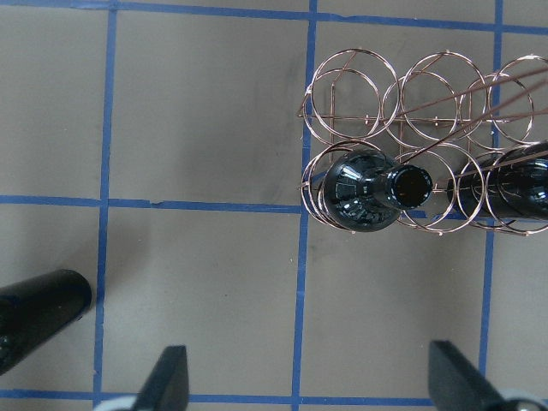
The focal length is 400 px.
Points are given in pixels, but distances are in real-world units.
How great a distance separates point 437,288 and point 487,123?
8.59 inches

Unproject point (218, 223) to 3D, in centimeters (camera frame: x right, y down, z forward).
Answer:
(-7.4, 2.5, 48.8)

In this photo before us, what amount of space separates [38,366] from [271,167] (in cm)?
37.8

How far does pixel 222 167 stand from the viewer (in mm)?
487

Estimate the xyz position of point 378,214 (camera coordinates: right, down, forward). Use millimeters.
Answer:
(81, 9, 323)

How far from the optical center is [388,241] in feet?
1.63

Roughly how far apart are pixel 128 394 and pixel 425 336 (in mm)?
380

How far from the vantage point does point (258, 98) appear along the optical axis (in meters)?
0.49

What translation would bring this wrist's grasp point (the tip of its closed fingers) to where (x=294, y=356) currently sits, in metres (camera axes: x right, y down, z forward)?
(0.009, 0.132, 0.335)

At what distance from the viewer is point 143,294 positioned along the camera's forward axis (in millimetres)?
486

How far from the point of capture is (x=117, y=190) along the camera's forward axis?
482 millimetres

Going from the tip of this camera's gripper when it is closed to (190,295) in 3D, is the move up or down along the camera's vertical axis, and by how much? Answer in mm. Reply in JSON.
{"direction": "down", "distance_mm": 55}

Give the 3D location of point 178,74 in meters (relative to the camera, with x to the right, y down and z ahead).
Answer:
(-0.123, -0.157, 0.482)

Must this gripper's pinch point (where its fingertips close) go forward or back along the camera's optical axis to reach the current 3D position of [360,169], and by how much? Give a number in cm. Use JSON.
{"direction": "forward", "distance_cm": 16.2}

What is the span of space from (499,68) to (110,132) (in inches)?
19.42

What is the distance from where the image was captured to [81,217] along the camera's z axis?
48.1 centimetres

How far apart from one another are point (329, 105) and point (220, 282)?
257 millimetres

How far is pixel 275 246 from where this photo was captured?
492mm

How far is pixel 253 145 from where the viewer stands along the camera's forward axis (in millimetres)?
488

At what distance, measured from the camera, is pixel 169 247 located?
0.49m

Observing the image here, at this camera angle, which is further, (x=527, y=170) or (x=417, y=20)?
(x=417, y=20)

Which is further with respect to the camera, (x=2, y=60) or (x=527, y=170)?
(x=2, y=60)

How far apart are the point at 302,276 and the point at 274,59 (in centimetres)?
27.0

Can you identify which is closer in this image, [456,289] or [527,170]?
[527,170]

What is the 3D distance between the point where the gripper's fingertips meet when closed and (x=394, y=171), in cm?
12.6
